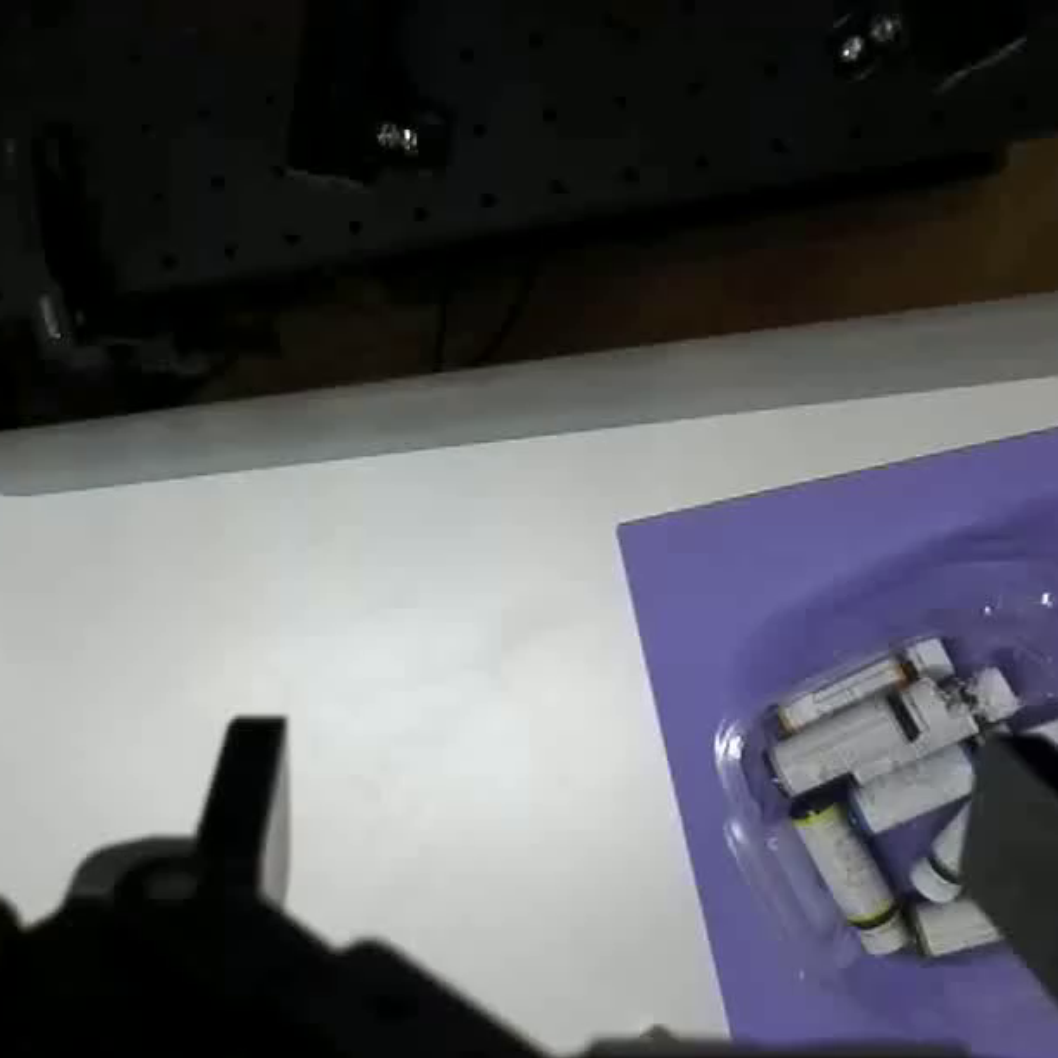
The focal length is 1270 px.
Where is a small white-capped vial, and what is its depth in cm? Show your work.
Location: (917, 662)
Edges: (777, 715), (946, 653)
Apparent size = √((946 - 777)² + (715 - 653)²) = 180 px
Physical size ≈ 7.6 cm
Distance = focal length · physical size / apparent size = 1270 · 7.6 / 180 = 53.6 cm
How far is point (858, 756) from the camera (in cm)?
55.2
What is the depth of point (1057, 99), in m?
0.49
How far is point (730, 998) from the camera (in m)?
0.64
